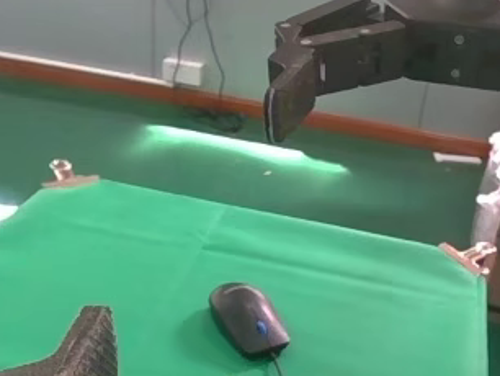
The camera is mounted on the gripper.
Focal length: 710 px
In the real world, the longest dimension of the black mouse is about 96 mm.
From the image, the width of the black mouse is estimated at 58 mm.
